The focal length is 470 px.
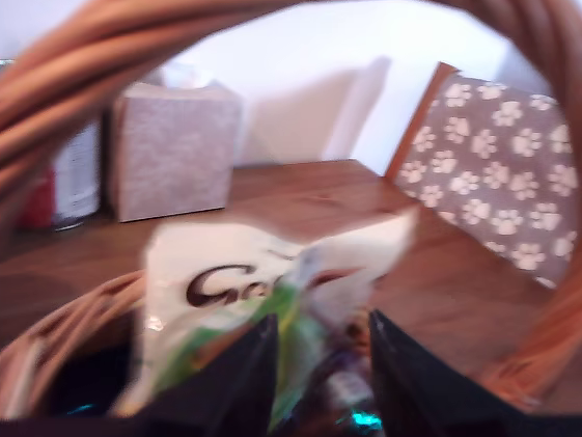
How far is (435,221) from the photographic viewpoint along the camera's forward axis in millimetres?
597

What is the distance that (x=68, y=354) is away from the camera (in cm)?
17.6

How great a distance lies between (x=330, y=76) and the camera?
63.2cm

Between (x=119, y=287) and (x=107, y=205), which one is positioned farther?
(x=107, y=205)

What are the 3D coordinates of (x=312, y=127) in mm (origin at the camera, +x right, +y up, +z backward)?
(31, 128, -660)

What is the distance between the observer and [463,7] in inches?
4.01

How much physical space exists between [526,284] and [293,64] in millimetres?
376

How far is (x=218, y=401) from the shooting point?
86mm

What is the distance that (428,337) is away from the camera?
0.392 meters

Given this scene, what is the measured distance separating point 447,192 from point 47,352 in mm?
542

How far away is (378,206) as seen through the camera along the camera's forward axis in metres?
0.602

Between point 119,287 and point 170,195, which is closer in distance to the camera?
point 119,287

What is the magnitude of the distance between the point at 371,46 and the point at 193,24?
60.8cm

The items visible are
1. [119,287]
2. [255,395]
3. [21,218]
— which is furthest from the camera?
[21,218]

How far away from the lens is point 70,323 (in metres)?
0.180

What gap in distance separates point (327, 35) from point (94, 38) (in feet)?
1.830

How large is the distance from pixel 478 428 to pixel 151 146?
407mm

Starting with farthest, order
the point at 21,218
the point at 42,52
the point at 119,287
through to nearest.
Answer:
the point at 21,218
the point at 119,287
the point at 42,52

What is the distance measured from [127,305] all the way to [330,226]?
1.133 feet

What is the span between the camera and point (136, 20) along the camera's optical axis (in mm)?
81

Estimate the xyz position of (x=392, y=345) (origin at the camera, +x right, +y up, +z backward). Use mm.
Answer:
(23, -29, -107)

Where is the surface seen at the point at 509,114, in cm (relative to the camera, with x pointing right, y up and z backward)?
(25.4, 12.0, -54.0)

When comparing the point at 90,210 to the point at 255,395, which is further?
the point at 90,210
